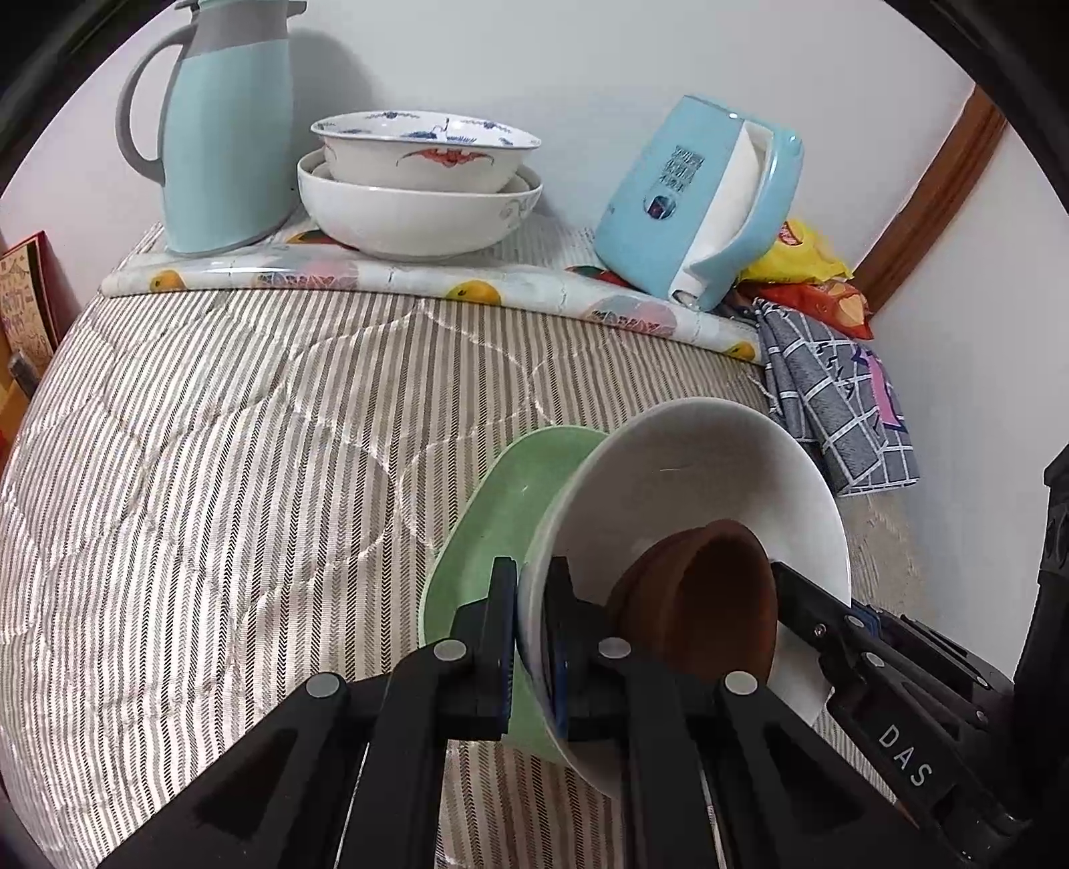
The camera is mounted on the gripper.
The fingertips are 63 millimeters off the table.
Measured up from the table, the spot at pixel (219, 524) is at 0 millimeters.
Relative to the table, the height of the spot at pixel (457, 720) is 108 millimeters.
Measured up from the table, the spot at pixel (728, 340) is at 23 millimeters.
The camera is 187 millimeters above the table.
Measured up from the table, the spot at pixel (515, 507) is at 32 millimeters.
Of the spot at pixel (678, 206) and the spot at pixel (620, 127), the spot at pixel (620, 127) is higher.
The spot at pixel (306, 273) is 19 millimeters above the table.
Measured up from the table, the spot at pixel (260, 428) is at 0 millimeters.
